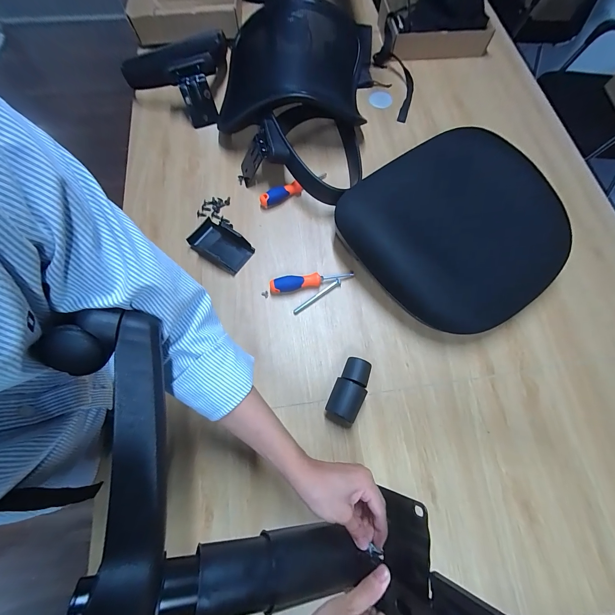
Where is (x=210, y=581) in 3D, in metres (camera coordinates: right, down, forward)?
(-0.102, 0.285, 0.299)

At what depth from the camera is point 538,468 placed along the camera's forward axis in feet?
1.692

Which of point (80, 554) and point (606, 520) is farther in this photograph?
point (80, 554)

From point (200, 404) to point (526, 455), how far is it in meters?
0.579

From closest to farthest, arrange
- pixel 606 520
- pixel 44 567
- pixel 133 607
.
pixel 133 607, pixel 606 520, pixel 44 567

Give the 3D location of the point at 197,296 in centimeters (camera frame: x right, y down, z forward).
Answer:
(-13.0, -1.3, 33.7)

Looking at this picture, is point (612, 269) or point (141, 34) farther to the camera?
point (141, 34)

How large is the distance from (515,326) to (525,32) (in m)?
1.998

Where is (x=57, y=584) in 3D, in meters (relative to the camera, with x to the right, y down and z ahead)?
(-0.934, 1.033, 1.069)

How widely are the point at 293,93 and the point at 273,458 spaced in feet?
2.346

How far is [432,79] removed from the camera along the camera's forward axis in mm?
979

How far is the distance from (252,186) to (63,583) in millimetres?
1579

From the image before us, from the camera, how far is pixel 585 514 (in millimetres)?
489

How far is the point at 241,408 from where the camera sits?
13.49 inches

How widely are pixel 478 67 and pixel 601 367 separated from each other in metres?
0.984

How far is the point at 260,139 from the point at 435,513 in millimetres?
825

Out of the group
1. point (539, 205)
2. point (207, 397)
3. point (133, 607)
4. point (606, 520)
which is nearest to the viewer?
point (133, 607)

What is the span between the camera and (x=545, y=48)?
1.675 metres

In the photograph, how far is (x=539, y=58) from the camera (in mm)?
1730

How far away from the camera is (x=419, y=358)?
58.1 cm

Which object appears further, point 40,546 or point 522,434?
point 40,546

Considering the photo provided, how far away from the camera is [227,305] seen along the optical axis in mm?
623

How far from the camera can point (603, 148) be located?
126.7 centimetres
